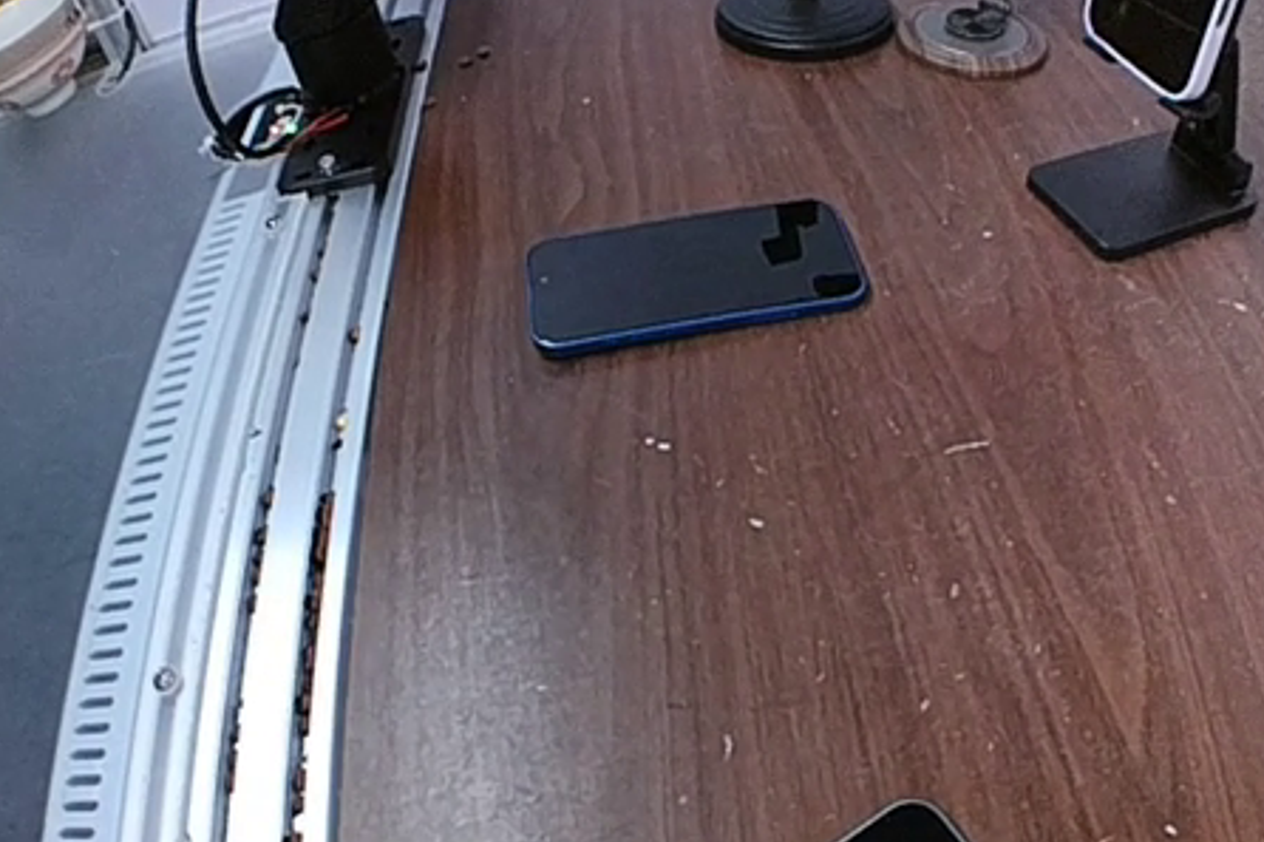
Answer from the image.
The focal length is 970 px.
For the bowl at [35, 26] to end up at the phone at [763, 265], does it shift right or left?
Answer: Right
From the phone, is the bowl at [35, 26] down or up in the frame?
Answer: Up
